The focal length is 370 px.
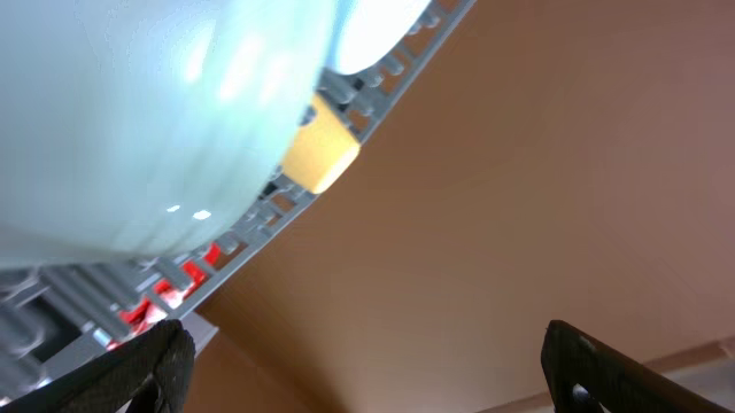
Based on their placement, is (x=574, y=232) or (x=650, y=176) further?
(x=574, y=232)

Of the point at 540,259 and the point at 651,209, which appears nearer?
the point at 651,209

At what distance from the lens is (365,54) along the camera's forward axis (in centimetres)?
20.8

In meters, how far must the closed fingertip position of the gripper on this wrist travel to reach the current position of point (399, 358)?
0.904

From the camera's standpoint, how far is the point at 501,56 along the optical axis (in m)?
0.539

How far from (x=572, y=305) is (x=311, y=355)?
0.725 meters

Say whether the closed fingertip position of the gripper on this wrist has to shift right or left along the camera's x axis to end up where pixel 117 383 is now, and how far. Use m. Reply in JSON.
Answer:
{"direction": "left", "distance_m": 0.045}

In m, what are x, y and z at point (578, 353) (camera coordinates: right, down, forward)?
(0.045, 0.031, 0.078)

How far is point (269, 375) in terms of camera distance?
48.19 inches

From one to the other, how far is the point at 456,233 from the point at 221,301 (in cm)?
82.3

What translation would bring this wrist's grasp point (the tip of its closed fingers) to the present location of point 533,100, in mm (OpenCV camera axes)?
(246, -191, 451)

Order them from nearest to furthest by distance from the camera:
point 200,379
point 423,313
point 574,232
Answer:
point 574,232
point 423,313
point 200,379

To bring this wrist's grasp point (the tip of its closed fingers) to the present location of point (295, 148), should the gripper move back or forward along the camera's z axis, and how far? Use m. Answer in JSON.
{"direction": "forward", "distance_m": 0.189}

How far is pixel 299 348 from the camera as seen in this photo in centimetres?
110.3

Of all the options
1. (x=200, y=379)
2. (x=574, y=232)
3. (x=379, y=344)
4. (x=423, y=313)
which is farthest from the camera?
(x=200, y=379)

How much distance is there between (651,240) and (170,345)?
2.214 feet

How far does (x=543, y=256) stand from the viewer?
64.8 cm

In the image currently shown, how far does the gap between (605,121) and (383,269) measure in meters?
0.497

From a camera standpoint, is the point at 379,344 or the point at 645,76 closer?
the point at 645,76

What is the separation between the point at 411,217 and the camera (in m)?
0.729

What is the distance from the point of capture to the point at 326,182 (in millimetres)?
301

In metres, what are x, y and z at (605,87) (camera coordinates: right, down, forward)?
(0.322, -0.162, 0.498)

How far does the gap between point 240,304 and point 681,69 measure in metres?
1.131

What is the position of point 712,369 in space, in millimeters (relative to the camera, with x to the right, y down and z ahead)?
(567, 267, 607)

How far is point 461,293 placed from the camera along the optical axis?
29.87 inches

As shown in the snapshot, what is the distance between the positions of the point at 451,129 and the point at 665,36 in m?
0.290

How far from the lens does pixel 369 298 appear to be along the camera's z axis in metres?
0.880
